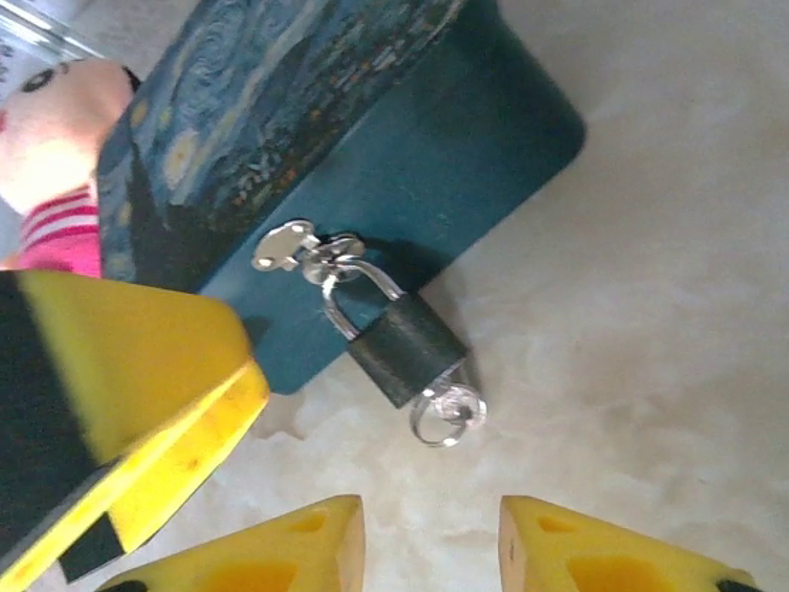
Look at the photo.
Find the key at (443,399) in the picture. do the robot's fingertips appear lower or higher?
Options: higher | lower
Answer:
lower
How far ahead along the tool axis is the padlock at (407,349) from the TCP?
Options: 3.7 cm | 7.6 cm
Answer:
7.6 cm
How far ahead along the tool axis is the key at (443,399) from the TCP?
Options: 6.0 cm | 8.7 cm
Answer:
8.7 cm
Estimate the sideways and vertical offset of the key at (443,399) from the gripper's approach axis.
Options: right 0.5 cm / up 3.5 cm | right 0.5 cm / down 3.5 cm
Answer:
right 0.5 cm / down 3.5 cm
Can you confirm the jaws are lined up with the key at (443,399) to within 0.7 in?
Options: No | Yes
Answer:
No
